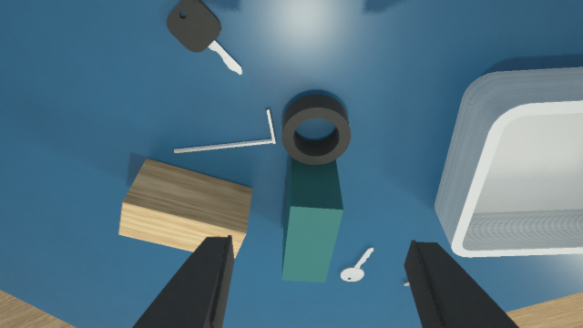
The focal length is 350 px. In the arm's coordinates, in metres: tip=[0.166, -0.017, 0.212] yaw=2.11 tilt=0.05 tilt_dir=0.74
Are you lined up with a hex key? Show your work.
Hex key: at (237, 144)
Where the gripper would land: (307, 65)
Offset right in the image ~ -0.051 m
Offset up in the image ~ -0.062 m
Image right, in the arm's axes = (cos(yaw), sin(yaw)) = (cos(2.11), sin(2.11)) = (-0.513, 0.858)
Image up, in the arm's axes = (-sin(yaw), cos(yaw)) = (-0.858, -0.513)
Move = offset right * image right + offset up * image up = -0.051 * (-0.513, 0.858) + (-0.062) * (-0.858, -0.513) = (0.079, -0.012) m
Target = tip + move = (0.166, -0.017) + (0.079, -0.012) = (0.245, -0.029) m
Length of the move = sqrt(0.079**2 + (-0.012)**2) = 0.080 m
Lined up (within 0.02 m)? 0.080 >= 0.02, so no
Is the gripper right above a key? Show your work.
Key: at (199, 30)
Where the gripper would land: (307, 65)
Offset right in the image ~ -0.068 m
Offset up in the image ~ 0.023 m
Image right, in the arm's axes = (cos(yaw), sin(yaw)) = (cos(2.11), sin(2.11)) = (-0.513, 0.858)
Image up, in the arm's axes = (-sin(yaw), cos(yaw)) = (-0.858, -0.513)
Move = offset right * image right + offset up * image up = -0.068 * (-0.513, 0.858) + 0.023 * (-0.858, -0.513) = (0.015, -0.070) m
Target = tip + move = (0.166, -0.017) + (0.015, -0.070) = (0.181, -0.087) m
Length of the move = sqrt(0.015**2 + (-0.070)**2) = 0.072 m
Lined up (within 0.02 m)? 0.072 >= 0.02, so no
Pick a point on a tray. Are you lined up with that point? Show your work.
Tray: at (521, 169)
Where the gripper would land: (307, 65)
Offset right in the image ~ 0.173 m
Offset up in the image ~ -0.080 m
Image right, in the arm's axes = (cos(yaw), sin(yaw)) = (cos(2.11), sin(2.11)) = (-0.513, 0.858)
Image up, in the arm's axes = (-sin(yaw), cos(yaw)) = (-0.858, -0.513)
Move = offset right * image right + offset up * image up = 0.173 * (-0.513, 0.858) + (-0.080) * (-0.858, -0.513) = (-0.020, 0.189) m
Target = tip + move = (0.166, -0.017) + (-0.020, 0.189) = (0.146, 0.172) m
Length of the move = sqrt((-0.020)**2 + 0.189**2) = 0.190 m
Lined up (within 0.02 m)? 0.190 >= 0.02, so no
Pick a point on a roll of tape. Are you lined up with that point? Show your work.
Roll of tape: at (321, 147)
Where the gripper would land: (307, 65)
Offset right in the image ~ 0.013 m
Offset up in the image ~ -0.059 m
Image right, in the arm's axes = (cos(yaw), sin(yaw)) = (cos(2.11), sin(2.11)) = (-0.513, 0.858)
Image up, in the arm's axes = (-sin(yaw), cos(yaw)) = (-0.858, -0.513)
Move = offset right * image right + offset up * image up = 0.013 * (-0.513, 0.858) + (-0.059) * (-0.858, -0.513) = (0.044, 0.041) m
Target = tip + move = (0.166, -0.017) + (0.044, 0.041) = (0.210, 0.024) m
Length of the move = sqrt(0.044**2 + 0.041**2) = 0.060 m
Lined up (within 0.02 m)? 0.060 >= 0.02, so no
